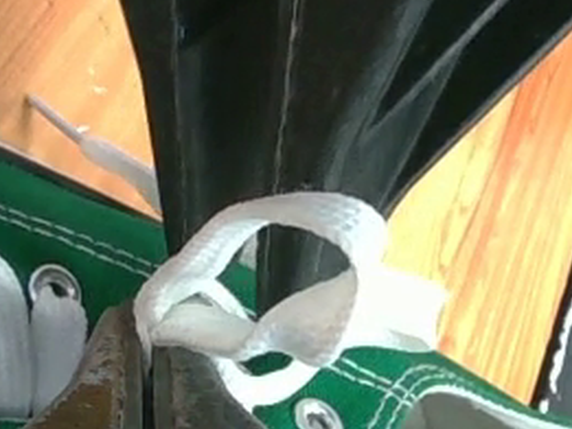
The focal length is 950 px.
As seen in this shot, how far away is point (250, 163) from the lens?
0.480ft

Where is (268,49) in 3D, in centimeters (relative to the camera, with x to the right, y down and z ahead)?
(-0.3, -2.4, 14.1)

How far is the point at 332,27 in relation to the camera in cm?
11.1

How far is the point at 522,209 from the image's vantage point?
365mm

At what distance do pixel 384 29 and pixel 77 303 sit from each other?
70mm

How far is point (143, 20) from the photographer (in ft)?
0.409

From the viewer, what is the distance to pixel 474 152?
1.119 ft

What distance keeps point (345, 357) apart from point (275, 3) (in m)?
0.070

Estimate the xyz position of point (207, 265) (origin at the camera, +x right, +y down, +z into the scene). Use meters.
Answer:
(-0.010, 0.007, 0.120)

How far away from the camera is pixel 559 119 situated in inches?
15.44

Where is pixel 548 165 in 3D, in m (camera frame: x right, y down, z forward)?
(0.100, -0.019, 0.383)

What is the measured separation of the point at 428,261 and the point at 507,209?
0.185 ft

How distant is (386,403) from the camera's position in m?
0.180

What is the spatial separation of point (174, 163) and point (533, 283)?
0.840 feet

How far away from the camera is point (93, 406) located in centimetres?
10.1

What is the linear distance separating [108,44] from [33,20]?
2.1 cm

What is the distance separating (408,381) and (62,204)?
76mm

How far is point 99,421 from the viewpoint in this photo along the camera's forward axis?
96mm
